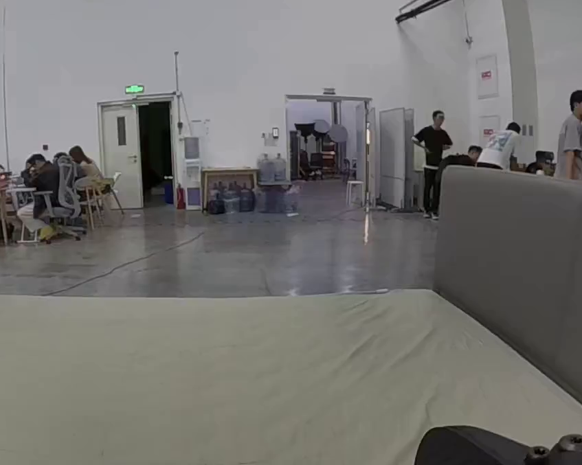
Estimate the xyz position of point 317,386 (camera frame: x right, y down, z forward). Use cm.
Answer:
(7.9, 37.8, 92.9)

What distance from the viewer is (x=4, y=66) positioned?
5.650m

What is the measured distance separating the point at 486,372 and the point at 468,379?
7.8 cm

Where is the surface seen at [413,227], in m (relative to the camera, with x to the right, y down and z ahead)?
(1.858, -0.075, 5.764)

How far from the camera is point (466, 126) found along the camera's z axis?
796.2 centimetres

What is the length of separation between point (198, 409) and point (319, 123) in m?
7.642

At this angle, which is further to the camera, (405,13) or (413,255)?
(405,13)

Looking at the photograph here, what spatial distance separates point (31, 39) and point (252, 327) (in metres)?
7.607

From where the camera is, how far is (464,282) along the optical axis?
4.527ft

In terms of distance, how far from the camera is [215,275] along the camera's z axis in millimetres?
3367

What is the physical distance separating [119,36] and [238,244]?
4799 millimetres

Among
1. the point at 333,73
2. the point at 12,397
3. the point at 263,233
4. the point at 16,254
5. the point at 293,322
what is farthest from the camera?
the point at 333,73

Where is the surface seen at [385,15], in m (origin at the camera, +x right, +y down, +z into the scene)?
(2.134, -4.328, 7.144)

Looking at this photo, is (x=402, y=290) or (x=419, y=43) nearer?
(x=402, y=290)

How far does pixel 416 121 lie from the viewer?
771.2 centimetres

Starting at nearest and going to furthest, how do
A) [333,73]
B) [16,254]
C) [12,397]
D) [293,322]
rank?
[12,397] → [293,322] → [16,254] → [333,73]

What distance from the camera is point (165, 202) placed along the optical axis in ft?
25.360

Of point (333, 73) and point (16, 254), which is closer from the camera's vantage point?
point (16, 254)

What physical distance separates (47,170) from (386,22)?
683.5cm

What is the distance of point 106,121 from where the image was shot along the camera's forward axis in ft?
21.314

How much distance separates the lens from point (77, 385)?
82.3cm

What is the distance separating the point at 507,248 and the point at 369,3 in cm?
753.2

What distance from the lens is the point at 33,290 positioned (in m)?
2.664
